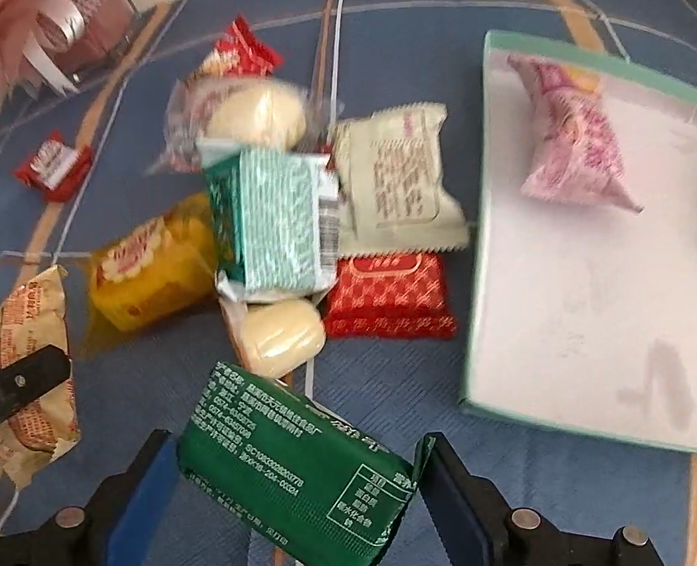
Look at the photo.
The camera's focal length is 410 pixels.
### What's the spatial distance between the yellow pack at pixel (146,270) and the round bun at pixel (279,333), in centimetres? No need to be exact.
Somewhere around 7 centimetres.

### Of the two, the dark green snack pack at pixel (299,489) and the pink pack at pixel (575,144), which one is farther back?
The pink pack, I'd say.

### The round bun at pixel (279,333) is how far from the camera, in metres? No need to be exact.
That's 0.16 metres.

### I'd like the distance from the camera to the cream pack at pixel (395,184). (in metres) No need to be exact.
I'd estimate 0.18 metres.

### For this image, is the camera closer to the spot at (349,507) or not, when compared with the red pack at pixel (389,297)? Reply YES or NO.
YES

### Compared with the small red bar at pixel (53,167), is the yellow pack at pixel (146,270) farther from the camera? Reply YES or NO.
NO

